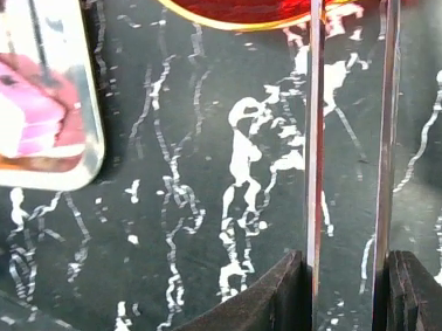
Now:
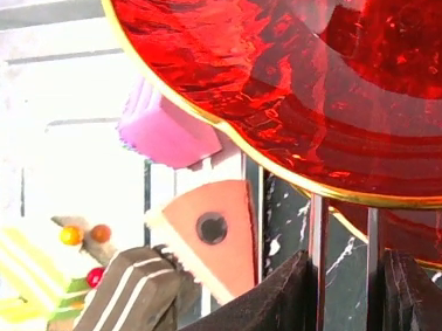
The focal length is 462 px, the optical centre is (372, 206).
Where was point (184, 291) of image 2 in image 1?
out of view
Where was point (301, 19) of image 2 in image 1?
out of view
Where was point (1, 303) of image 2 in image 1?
out of view
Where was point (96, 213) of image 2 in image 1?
out of view
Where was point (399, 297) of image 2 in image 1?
on the gripper
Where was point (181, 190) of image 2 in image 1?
out of view
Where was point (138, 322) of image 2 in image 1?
out of view
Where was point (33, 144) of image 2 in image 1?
out of view
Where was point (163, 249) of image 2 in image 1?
out of view
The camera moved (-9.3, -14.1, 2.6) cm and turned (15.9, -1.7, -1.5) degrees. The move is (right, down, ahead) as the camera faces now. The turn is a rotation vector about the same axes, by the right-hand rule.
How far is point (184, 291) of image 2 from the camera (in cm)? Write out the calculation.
Match in image 1: out of view, so can't triangulate
Estimated depth ≈ 28.1 cm
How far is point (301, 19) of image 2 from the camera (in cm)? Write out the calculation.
Match in image 1: out of view, so can't triangulate
Estimated depth ≈ 14.7 cm
